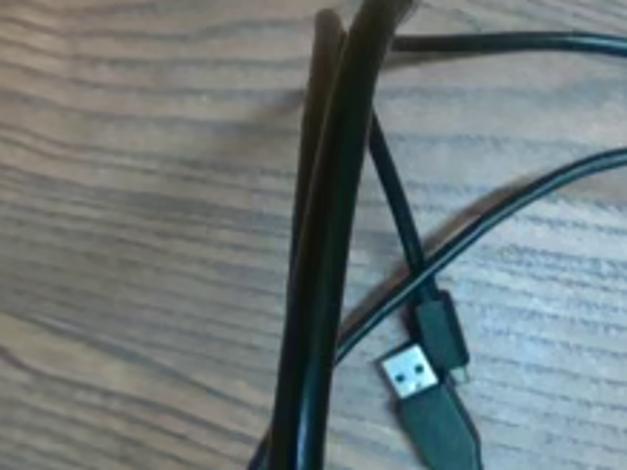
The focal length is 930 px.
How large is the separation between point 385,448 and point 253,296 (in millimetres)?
56

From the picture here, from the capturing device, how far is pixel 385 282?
10.39 inches

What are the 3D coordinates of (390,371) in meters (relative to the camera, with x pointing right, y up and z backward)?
(0.021, -0.038, -0.255)

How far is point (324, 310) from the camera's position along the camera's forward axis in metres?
0.093

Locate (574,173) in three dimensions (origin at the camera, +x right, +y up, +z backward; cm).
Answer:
(7.4, 1.7, -26.9)

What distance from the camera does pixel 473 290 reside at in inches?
10.41

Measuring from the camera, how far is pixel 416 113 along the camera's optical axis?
271mm

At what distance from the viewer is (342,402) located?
259 mm

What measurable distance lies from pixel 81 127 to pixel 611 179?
152mm

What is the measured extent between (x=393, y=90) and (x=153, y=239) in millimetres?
81

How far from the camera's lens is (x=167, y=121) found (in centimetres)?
26.8

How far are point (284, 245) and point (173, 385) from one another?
5.0cm

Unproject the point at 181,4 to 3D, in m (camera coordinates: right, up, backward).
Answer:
(-0.038, 0.066, -0.273)

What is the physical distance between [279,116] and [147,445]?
10.0cm

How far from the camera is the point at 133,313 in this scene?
0.260 meters

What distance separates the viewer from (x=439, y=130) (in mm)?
271

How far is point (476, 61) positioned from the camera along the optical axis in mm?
274

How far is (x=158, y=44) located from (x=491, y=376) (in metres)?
0.134
